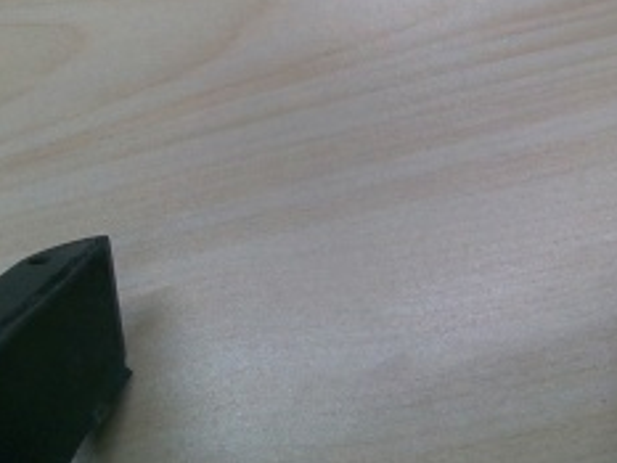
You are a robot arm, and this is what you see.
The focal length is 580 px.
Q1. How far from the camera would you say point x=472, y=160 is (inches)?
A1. 4.5

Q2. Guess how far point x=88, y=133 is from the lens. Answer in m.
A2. 0.123

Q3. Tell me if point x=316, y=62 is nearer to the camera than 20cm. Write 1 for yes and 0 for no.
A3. 1

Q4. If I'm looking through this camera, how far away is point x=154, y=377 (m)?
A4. 0.102

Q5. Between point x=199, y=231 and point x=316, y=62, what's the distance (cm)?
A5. 4.6

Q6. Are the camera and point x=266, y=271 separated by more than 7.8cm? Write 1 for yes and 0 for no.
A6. 1

